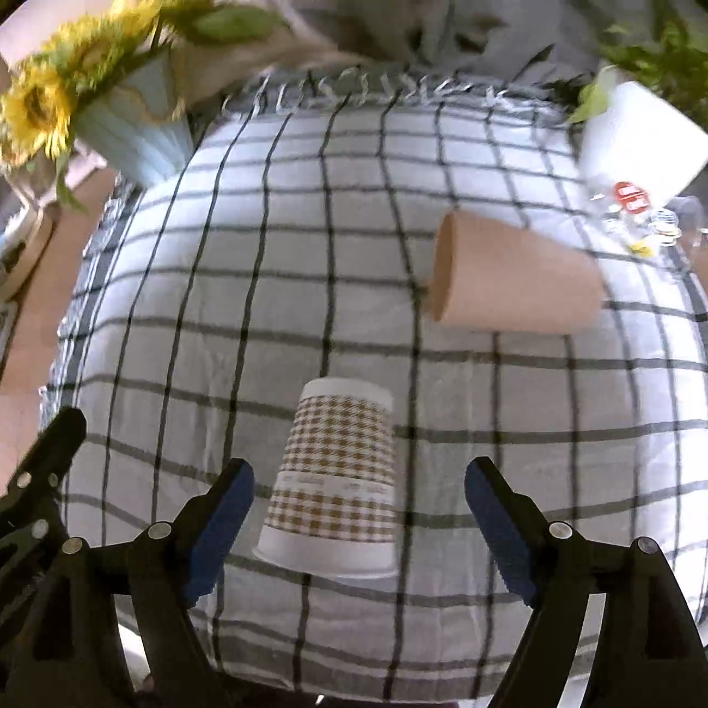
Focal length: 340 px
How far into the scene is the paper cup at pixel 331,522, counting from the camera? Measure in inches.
About 5.1 inches
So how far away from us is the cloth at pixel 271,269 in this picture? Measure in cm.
About 24.5 centimetres
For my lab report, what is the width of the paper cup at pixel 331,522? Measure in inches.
About 2.2 inches
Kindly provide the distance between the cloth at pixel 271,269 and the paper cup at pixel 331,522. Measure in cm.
About 19.2 centimetres
